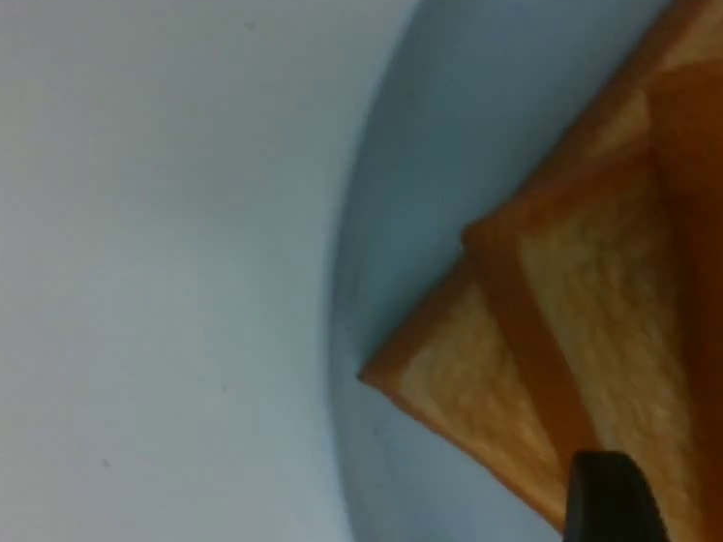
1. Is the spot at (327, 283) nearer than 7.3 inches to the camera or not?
Yep
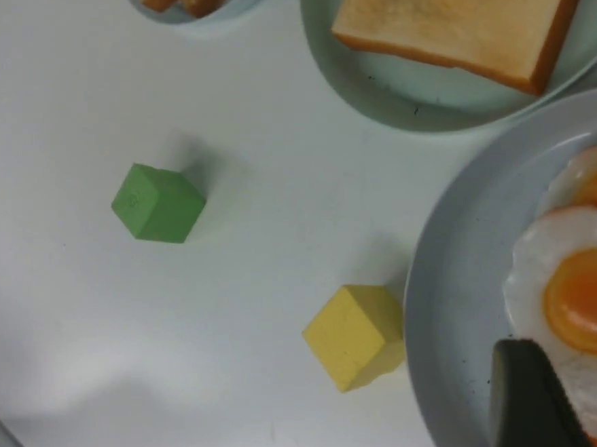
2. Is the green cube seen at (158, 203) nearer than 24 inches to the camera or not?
Yep
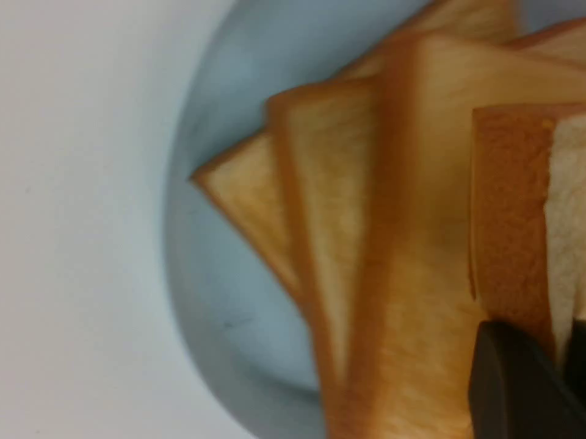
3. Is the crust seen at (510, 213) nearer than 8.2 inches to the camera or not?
Yep
